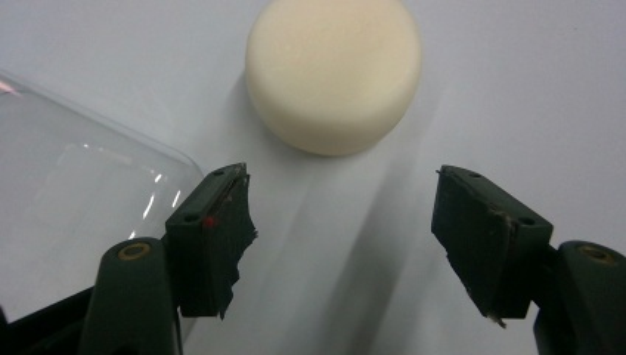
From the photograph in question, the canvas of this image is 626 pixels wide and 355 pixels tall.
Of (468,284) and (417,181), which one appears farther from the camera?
(417,181)

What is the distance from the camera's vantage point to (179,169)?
14.2cm

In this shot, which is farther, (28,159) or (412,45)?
(28,159)

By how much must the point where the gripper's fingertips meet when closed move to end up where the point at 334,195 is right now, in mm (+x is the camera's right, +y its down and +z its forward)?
(-1, 0, 23)

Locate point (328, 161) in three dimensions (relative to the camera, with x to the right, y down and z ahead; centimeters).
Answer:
(0.7, -0.7, 14.0)

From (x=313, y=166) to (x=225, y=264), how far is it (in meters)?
0.07

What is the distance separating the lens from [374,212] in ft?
0.44

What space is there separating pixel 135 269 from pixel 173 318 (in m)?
0.02

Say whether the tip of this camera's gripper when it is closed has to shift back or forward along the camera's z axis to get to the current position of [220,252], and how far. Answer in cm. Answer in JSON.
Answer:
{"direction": "back", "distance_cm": 3.9}

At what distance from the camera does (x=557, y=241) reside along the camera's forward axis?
12.8 cm

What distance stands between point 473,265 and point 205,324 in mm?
100

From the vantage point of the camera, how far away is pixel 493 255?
0.236ft

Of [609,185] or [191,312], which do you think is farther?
[609,185]

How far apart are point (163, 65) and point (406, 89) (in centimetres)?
11.8

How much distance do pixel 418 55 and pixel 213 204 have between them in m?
0.09

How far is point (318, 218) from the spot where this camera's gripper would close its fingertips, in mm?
24

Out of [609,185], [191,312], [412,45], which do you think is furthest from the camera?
[609,185]

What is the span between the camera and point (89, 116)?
150 millimetres

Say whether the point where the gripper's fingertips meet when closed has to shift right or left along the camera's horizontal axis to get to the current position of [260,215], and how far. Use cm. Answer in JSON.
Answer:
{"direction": "left", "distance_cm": 3.2}

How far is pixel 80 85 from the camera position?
15.5 cm

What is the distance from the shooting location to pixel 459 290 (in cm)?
12.5

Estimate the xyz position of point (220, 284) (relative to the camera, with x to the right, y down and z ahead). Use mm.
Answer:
(-21, 25, 74)

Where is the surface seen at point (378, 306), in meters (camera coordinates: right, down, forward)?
(0.025, 0.050, 0.124)

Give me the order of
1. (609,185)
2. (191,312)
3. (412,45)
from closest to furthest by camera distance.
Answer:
(191,312)
(412,45)
(609,185)

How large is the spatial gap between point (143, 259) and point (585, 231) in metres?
0.16

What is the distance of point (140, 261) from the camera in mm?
63

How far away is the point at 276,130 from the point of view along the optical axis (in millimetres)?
119
